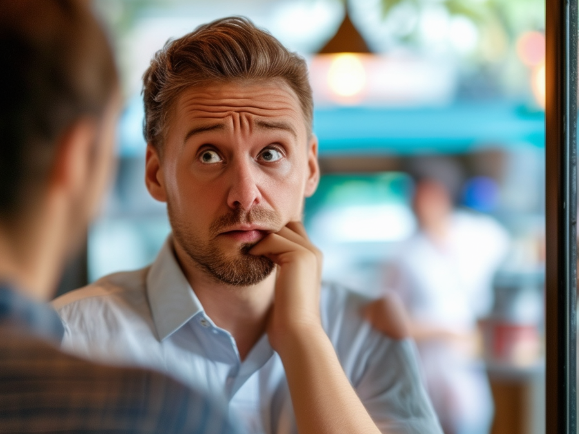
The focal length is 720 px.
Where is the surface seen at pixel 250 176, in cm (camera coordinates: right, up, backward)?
(-7, 7, -130)

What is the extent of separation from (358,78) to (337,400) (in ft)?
7.70

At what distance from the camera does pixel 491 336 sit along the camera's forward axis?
13.1ft

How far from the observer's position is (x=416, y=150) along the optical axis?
14.8ft

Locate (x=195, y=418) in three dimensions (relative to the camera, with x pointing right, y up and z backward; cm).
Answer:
(-10, -21, -74)

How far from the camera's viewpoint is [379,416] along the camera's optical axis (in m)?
1.35

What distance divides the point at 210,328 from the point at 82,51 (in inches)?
28.8

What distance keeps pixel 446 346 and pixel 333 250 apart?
1650 mm

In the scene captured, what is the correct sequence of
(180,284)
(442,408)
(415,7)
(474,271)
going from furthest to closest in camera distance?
1. (415,7)
2. (474,271)
3. (442,408)
4. (180,284)

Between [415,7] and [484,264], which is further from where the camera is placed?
[415,7]

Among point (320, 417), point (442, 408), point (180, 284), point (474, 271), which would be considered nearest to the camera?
point (320, 417)

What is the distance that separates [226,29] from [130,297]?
55 cm

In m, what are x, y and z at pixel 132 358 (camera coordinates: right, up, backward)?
(-0.29, -0.27, -1.35)

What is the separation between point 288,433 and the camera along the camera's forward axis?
1316 millimetres

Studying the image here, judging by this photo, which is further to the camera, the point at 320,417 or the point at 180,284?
the point at 180,284

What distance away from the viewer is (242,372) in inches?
54.6

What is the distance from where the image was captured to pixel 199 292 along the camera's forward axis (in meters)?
1.42

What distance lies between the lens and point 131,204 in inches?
190

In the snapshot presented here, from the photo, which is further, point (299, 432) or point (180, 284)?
point (180, 284)

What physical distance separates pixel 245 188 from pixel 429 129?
2850mm

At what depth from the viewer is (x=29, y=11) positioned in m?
0.75

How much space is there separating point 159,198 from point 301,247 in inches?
13.1

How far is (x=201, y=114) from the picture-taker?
1318 millimetres
